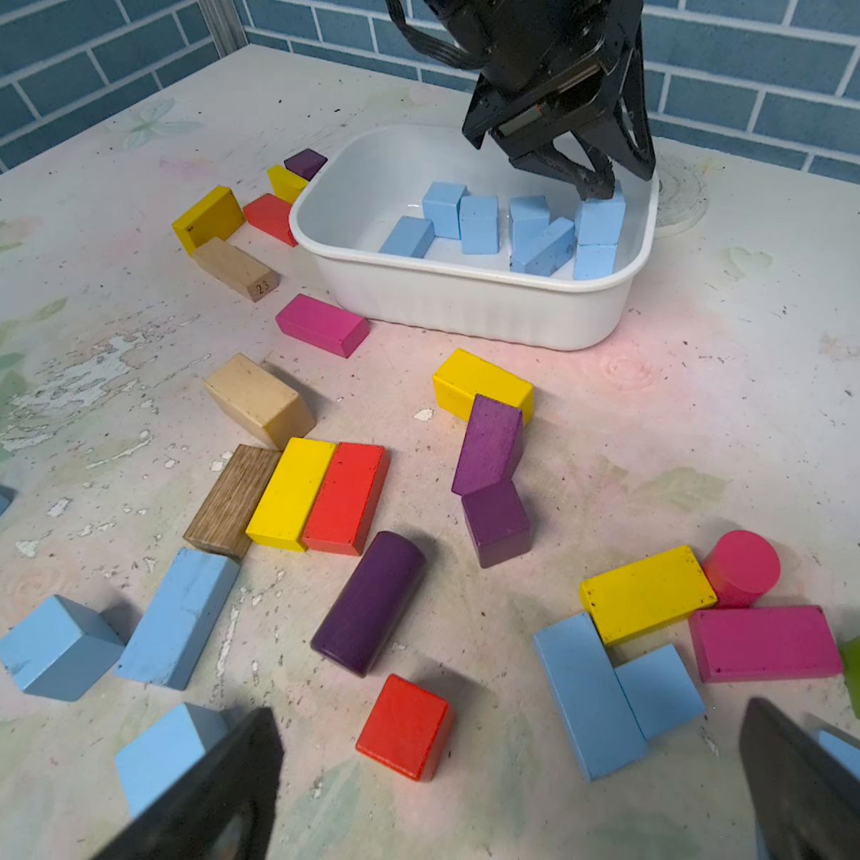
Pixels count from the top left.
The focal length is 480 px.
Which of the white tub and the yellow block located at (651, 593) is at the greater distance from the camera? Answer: The white tub
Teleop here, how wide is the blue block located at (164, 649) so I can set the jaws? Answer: 3.2 cm
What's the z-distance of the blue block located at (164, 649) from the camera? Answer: 23.0 cm
